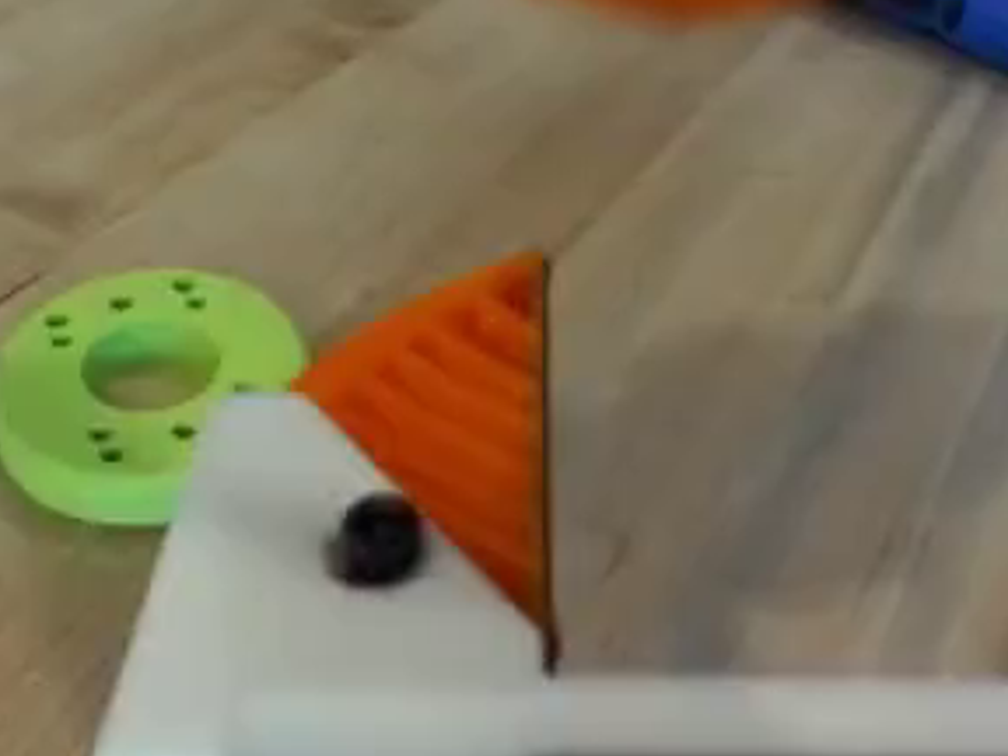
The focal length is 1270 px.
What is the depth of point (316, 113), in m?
0.51
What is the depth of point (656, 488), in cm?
37.0
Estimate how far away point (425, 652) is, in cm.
14.0
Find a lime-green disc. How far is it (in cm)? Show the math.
Pixel: (127, 358)
Edge pixels: (30, 496), (222, 278)
Size in the image = √((222 − 30)² + (496 − 278)²) = 290 px
Actual size ≈ 8.6 cm
Distance from the camera = focal length × actual size ÷ size in the image = 1270 × 8.6 ÷ 290 = 37.7 cm
